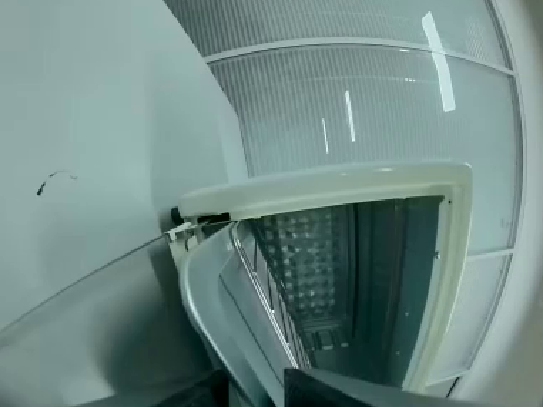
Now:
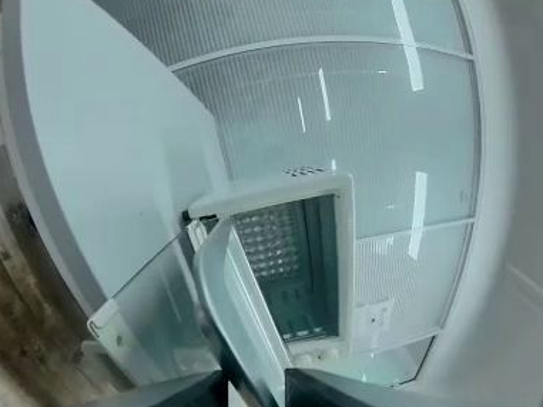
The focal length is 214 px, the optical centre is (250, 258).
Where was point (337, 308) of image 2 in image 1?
[400, 371]
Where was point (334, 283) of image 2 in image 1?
[403, 337]
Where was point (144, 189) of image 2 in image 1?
[73, 143]
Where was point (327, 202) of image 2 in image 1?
[414, 209]
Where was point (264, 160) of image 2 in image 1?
[287, 169]
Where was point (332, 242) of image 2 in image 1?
[415, 275]
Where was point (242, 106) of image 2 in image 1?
[265, 107]
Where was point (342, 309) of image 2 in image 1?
[411, 375]
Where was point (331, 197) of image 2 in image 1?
[428, 198]
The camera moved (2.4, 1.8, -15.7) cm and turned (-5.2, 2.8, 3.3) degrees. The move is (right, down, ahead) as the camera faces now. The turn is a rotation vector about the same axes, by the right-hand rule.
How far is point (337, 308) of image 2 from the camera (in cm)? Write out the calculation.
Same point in image 1: (400, 371)
Lens distortion: too large to triangulate
Estimated depth ~ 41.8 cm
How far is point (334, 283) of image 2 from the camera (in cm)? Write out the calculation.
Same point in image 1: (403, 337)
Lens distortion: too large to triangulate
Estimated depth ~ 40.7 cm
